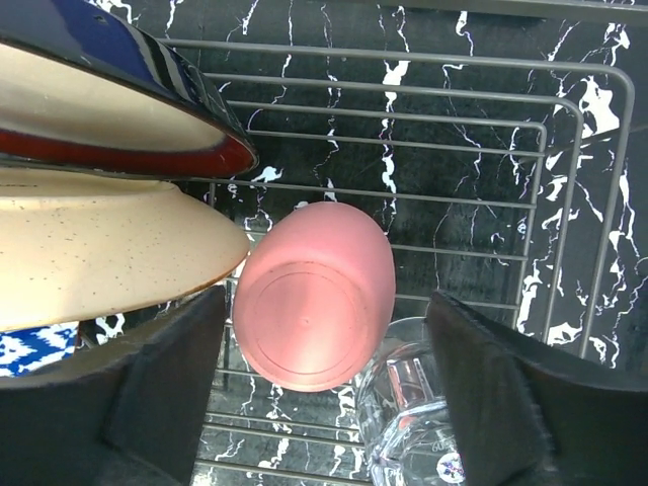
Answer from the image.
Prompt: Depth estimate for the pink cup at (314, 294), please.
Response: Maybe 13.4 cm.

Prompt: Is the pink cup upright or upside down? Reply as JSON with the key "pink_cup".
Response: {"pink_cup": "upside down"}

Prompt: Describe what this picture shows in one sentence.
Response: Two dark gripper fingers reach toward a pink cup on a metal wire rack, with bowls or dishes on the left, clear glassware at the bottom, and a black surface with white veins underneath.

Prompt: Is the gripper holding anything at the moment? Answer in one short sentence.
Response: The gripper doesn't appear to be holding anything; its fingers are open on either side of the pink cup.

